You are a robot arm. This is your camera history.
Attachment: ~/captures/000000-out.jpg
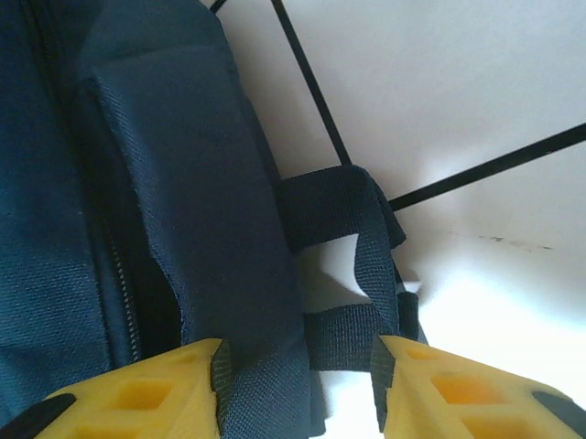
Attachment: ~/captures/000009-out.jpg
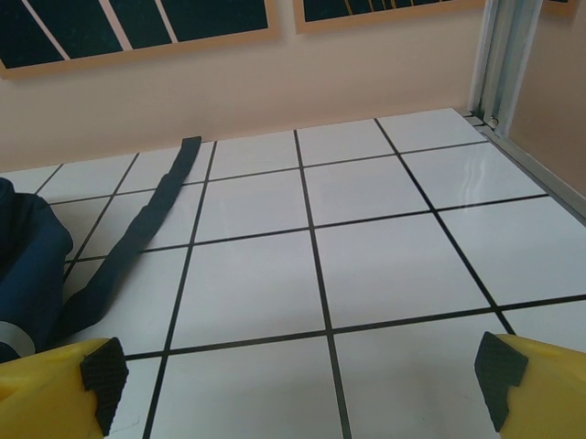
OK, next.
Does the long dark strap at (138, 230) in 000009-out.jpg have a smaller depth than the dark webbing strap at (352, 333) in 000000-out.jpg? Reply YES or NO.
NO
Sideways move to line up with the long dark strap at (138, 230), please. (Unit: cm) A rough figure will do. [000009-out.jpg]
14 centimeters left
